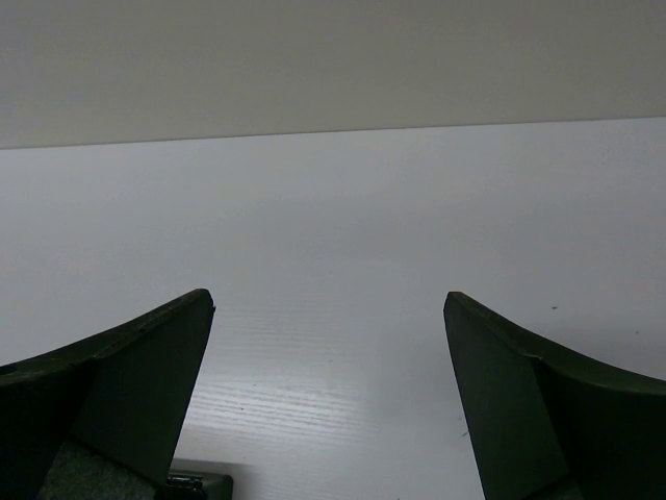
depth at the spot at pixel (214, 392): 38.0 cm.
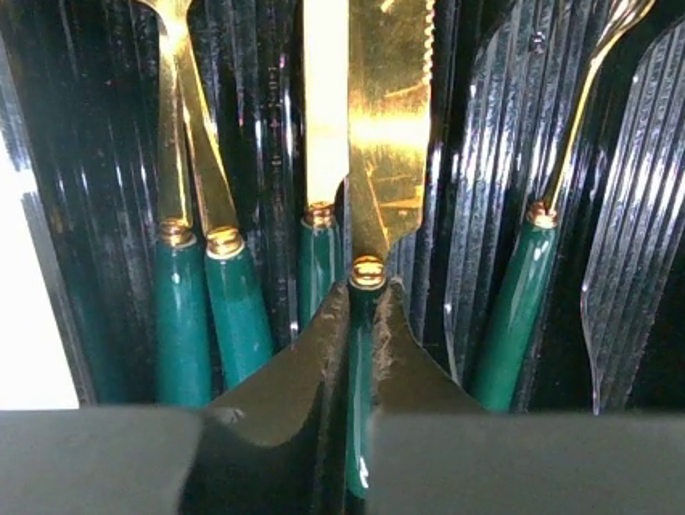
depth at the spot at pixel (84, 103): 13.4 cm.
